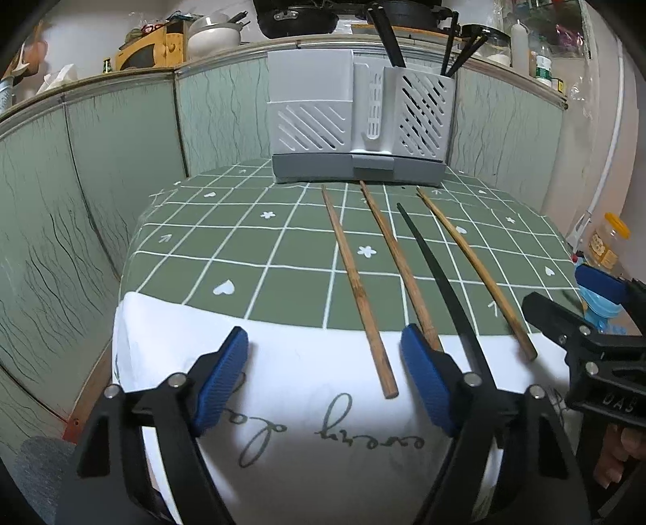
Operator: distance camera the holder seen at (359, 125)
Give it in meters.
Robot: I'd say 0.272 m.
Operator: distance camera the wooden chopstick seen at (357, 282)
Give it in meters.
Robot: I'd say 0.160 m.
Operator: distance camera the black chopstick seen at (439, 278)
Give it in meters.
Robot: I'd say 0.166 m.
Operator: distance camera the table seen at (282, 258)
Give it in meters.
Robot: I'd say 0.186 m.
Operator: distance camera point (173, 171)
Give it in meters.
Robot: I'd say 0.721 m.
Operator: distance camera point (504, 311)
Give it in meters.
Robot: I'd say 0.139 m.
